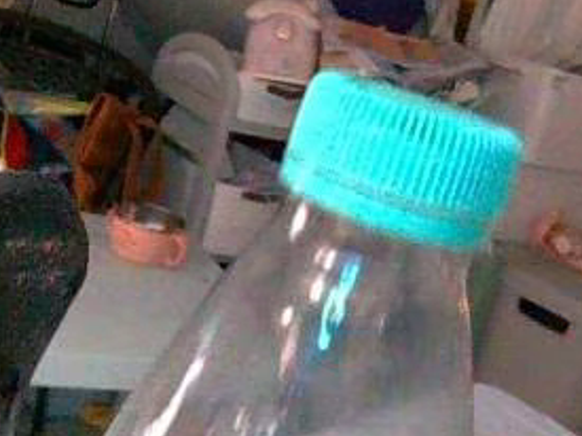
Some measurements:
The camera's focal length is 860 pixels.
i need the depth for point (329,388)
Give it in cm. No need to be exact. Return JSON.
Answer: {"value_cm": 11}
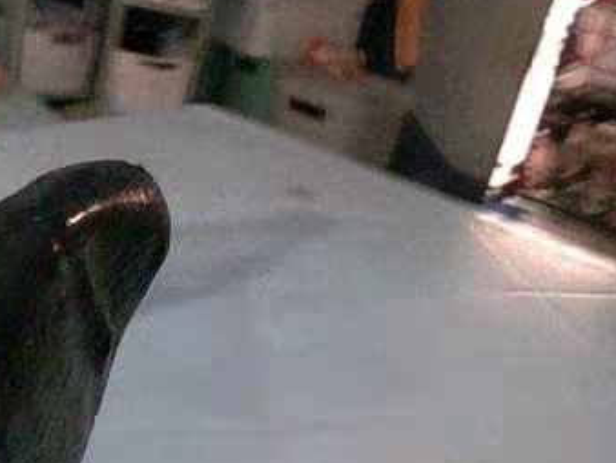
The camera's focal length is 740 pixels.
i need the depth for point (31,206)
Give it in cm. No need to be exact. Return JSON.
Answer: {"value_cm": 8}
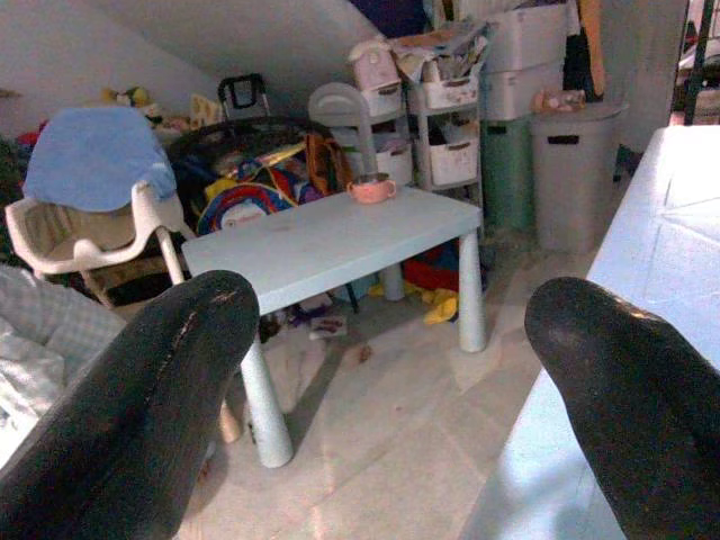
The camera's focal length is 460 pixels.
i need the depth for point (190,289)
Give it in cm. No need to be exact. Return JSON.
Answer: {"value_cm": 8}
